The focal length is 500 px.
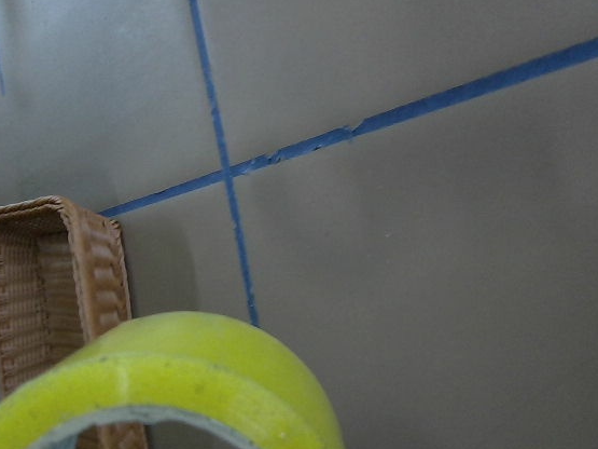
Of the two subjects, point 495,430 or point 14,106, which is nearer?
point 495,430

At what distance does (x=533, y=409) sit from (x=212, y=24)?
409mm

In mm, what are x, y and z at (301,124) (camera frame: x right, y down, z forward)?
(2, -82, 409)

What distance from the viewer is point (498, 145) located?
1.027 feet

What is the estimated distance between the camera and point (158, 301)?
1.747ft

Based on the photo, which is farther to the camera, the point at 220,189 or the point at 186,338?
the point at 220,189

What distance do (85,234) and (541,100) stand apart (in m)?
0.397

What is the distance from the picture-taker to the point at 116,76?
1.804ft

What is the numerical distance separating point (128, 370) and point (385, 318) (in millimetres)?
291

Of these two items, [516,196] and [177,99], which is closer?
[516,196]

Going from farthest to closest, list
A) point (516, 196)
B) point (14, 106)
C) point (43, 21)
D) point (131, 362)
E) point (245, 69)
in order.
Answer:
point (14, 106) > point (43, 21) > point (245, 69) > point (516, 196) > point (131, 362)

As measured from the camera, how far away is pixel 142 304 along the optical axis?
0.551m

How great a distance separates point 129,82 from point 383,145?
0.316m

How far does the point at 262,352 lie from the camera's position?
129mm

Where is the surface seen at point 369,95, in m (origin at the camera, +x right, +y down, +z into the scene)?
(0.051, -0.094, 0.366)

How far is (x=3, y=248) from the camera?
57.0 centimetres

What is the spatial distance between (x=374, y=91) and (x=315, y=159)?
0.237ft

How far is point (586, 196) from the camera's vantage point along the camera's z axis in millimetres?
286

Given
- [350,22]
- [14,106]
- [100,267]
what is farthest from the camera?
[14,106]

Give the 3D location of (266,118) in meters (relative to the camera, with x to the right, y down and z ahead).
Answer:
(-0.028, -0.093, 0.436)

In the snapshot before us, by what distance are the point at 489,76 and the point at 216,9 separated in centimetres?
27.2

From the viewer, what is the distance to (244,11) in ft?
1.444

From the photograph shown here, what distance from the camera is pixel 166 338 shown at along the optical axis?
119 millimetres
